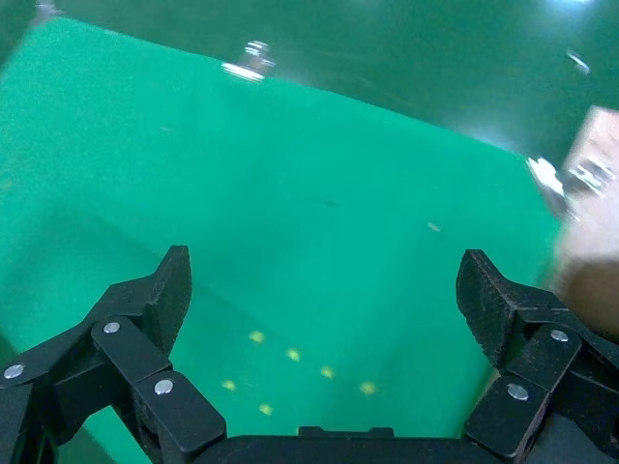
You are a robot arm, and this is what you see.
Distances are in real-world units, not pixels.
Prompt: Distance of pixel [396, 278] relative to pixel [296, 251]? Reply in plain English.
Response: Pixel [296, 251] and pixel [396, 278] are 12.9 cm apart.

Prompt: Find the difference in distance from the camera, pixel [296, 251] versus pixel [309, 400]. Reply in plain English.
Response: Relative to pixel [309, 400], pixel [296, 251] is further back by 7.6 cm.

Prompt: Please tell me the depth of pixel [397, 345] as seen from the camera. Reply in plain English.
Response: The camera is separated from pixel [397, 345] by 44.3 cm.

